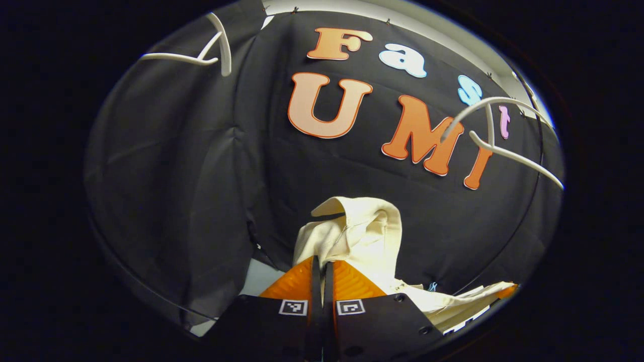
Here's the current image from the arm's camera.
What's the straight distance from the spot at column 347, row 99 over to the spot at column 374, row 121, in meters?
0.15
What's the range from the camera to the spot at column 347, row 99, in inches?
22
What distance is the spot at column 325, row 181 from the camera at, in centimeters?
69
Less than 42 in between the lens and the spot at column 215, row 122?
yes
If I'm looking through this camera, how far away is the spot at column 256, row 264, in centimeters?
92
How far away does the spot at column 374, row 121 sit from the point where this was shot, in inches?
23
